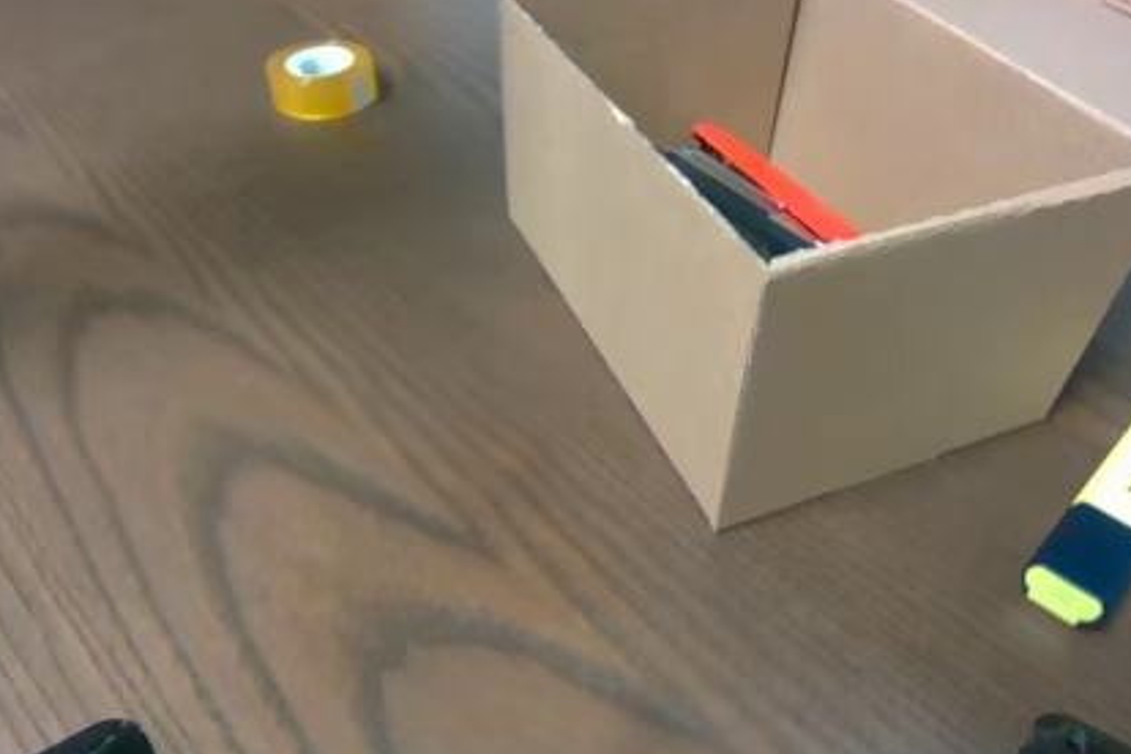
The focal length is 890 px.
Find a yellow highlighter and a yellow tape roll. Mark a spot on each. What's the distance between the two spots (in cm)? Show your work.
Yellow highlighter: pixel (1083, 569), depth: about 25.3 cm
Yellow tape roll: pixel (318, 72), depth: about 45.1 cm
Gap in the image plane: about 36.0 cm
Depth gap = 45.1 - 25.3 = 19.8 cm
Total distance = sqrt(gap in the image plane^2 + depth gap^2) = sqrt(36.0^2 + 19.8^2) = 41.1 cm
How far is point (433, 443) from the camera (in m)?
0.303
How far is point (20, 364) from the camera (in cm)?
33.0
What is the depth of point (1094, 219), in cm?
23.9
